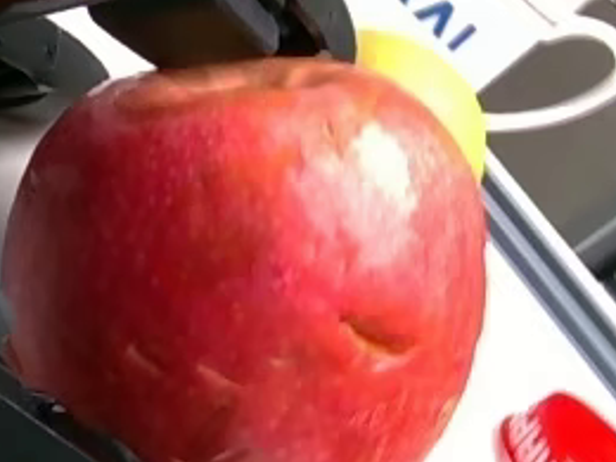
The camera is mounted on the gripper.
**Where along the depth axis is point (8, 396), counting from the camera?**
That's 9.2 cm.

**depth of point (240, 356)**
The depth is 11.5 cm.

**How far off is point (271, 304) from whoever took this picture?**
It's about 11.4 cm away.

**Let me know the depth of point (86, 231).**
Point (86, 231) sits about 11.6 cm away.

